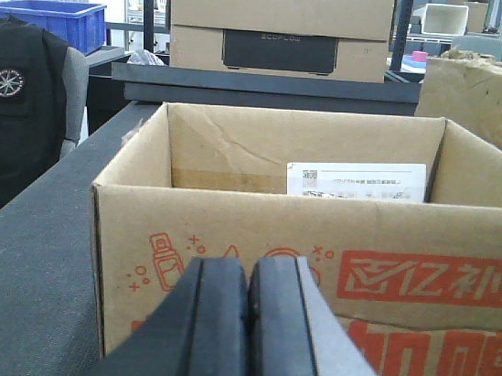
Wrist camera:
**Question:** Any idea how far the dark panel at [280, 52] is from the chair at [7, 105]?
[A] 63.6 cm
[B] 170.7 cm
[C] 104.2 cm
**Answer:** A

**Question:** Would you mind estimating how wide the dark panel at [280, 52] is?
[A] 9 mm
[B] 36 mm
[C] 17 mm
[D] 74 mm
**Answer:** D

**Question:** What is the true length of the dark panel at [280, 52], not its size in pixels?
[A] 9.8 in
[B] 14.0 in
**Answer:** A

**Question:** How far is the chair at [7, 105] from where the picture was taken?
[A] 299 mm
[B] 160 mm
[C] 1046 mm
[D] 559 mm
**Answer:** C

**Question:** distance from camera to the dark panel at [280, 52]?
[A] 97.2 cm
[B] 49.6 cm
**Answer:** A

